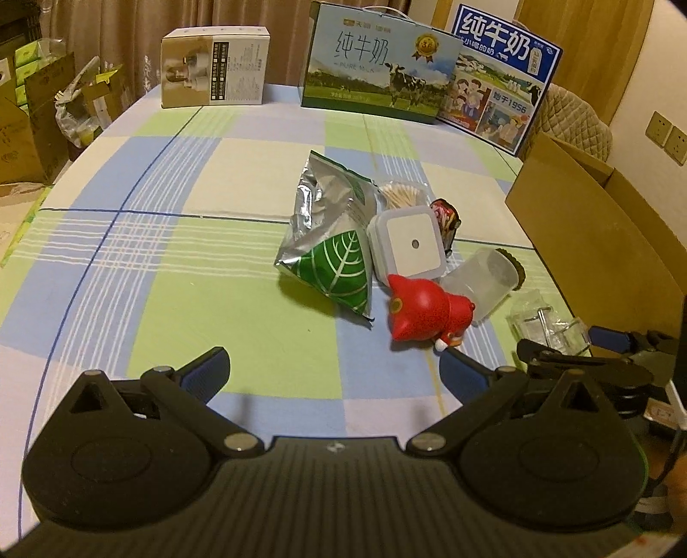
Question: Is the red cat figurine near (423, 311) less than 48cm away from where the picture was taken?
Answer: yep

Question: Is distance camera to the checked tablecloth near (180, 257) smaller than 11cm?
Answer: nope

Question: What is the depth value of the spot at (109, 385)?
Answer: 7.1cm

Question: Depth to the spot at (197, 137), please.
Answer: 39.5cm

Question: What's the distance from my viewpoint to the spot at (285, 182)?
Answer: 35.4cm

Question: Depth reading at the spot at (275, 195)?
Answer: 33.3cm

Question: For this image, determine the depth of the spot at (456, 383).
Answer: 11.9cm

